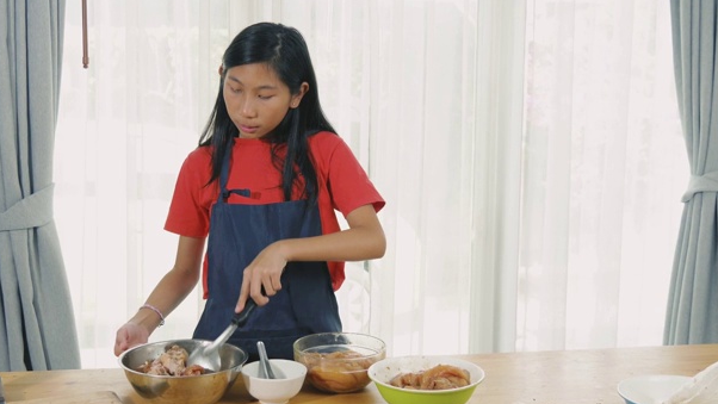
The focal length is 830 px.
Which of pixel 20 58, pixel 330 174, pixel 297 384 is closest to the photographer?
pixel 297 384

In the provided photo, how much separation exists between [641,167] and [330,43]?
1.38 metres

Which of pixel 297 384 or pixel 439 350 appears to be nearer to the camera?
pixel 297 384

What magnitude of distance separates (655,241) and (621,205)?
245 mm

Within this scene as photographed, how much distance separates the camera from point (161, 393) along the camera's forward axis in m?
1.44

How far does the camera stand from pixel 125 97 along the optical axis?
9.53 feet

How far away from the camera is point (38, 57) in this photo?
269cm

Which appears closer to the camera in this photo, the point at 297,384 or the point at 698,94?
the point at 297,384

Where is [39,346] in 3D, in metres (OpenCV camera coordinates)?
(-1.06, 0.48, 2.75)

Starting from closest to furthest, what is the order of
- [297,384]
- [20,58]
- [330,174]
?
[297,384] → [330,174] → [20,58]

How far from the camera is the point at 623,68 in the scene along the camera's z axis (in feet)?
10.9

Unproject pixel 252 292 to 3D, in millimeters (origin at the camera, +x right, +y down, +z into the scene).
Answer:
(-203, 172, 1579)

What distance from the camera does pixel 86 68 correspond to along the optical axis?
2.75 meters

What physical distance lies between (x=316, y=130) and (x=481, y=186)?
1388 millimetres

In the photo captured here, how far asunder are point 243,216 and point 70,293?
1.20 m

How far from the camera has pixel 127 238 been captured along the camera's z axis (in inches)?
115

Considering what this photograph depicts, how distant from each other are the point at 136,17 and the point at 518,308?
185cm

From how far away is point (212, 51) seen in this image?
9.70 feet

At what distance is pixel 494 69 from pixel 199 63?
1.14 meters

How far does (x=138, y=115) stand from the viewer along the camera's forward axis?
2912 mm

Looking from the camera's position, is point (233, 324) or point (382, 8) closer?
point (233, 324)

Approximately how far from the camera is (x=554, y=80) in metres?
3.29

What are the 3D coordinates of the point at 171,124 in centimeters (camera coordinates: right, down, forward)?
(-67, -28, 295)
